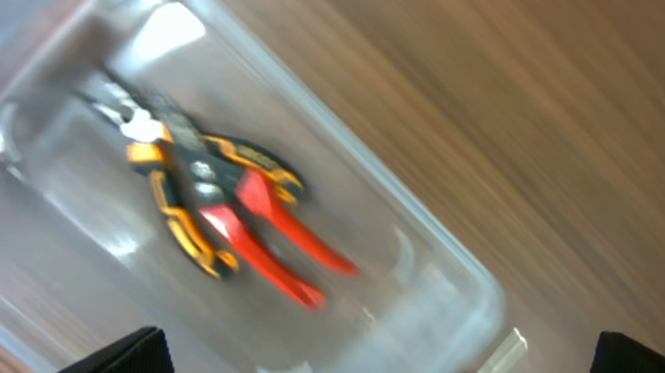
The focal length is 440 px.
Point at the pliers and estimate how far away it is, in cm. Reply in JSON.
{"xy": [230, 177], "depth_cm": 27.7}
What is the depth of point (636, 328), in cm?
33.8
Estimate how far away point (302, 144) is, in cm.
30.3
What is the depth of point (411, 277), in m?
0.32
